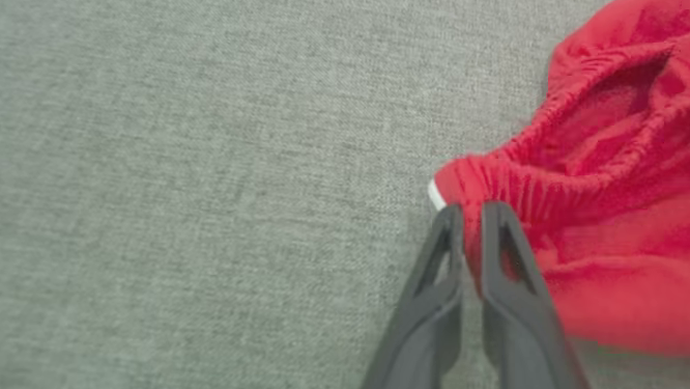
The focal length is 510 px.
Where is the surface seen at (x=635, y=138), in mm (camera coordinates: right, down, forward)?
(81, -16, 127)

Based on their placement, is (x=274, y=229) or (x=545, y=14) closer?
(x=274, y=229)

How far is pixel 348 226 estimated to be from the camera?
0.431ft

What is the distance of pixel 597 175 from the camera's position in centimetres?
12.0

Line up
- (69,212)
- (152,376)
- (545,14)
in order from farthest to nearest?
(545,14) > (69,212) > (152,376)

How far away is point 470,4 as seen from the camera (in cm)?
18.6

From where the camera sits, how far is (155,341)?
117mm

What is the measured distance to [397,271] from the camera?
0.409 ft

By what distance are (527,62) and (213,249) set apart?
11.8 centimetres

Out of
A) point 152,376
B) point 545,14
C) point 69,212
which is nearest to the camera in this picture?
point 152,376

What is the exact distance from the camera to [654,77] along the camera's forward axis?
5.82 inches

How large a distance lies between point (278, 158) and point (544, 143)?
76 mm

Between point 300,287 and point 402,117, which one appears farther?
point 402,117

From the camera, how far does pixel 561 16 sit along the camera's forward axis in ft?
0.612

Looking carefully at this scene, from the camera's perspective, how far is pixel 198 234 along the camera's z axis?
13.1 centimetres

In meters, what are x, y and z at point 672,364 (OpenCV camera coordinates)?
(0.082, 0.043, 0.110)

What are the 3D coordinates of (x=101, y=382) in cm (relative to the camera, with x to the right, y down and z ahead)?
(-4.8, 3.8, 11.3)

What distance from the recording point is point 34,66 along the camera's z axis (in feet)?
0.524

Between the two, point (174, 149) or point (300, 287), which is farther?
point (174, 149)

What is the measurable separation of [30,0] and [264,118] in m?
0.085

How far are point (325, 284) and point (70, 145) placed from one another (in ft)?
0.246

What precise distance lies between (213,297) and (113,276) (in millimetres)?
23

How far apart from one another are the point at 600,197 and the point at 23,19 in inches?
6.90
